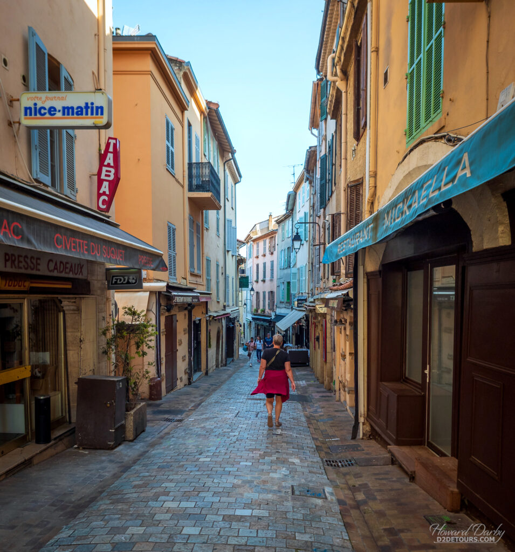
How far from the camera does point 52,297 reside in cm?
747

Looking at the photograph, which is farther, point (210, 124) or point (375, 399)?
point (210, 124)

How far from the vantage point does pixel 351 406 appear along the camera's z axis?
33.3 ft

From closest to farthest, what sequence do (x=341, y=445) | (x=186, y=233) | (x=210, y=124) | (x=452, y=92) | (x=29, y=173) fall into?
(x=452, y=92) → (x=29, y=173) → (x=341, y=445) → (x=186, y=233) → (x=210, y=124)

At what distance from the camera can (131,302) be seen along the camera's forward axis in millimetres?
11734

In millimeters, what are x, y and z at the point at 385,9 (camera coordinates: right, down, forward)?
(2027, -4204, 7207)

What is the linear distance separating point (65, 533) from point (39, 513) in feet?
2.72

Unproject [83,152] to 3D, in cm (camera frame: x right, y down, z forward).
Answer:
(-323, -228, 846)

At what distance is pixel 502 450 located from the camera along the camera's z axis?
3.58 m

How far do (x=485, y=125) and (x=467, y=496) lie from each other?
128 inches

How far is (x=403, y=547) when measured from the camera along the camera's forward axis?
3.88 meters

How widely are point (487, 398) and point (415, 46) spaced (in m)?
4.31

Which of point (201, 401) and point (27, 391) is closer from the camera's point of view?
point (27, 391)

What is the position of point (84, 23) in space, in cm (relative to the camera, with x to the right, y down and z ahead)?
(-321, -469, 848)

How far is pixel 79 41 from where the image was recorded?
823 centimetres

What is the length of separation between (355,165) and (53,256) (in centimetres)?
682

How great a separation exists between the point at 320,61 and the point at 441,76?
45.9ft

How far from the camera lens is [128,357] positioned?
27.1ft

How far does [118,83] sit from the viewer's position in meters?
12.7

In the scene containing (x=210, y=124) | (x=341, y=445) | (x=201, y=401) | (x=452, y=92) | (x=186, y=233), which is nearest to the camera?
(x=452, y=92)

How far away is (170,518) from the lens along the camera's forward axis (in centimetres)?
421

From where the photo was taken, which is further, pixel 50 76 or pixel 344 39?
pixel 344 39

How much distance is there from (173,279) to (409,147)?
10.2 metres
